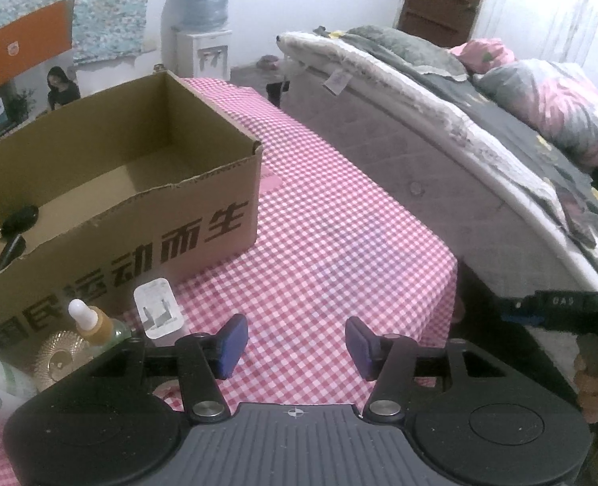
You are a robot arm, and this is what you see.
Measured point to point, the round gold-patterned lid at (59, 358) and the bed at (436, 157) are 61.7 centimeters apart.
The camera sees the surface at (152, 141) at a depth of 33.6 centimeters.
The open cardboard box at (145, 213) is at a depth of 16.4 centimeters.
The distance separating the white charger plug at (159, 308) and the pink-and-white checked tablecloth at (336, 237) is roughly 18.5 centimeters.
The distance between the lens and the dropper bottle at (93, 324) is 13.0 centimeters.
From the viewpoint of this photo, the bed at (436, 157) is 51.8 centimeters away.
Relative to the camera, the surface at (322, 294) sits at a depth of 25.7 centimeters.
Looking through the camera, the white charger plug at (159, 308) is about 17.9 centimeters away.
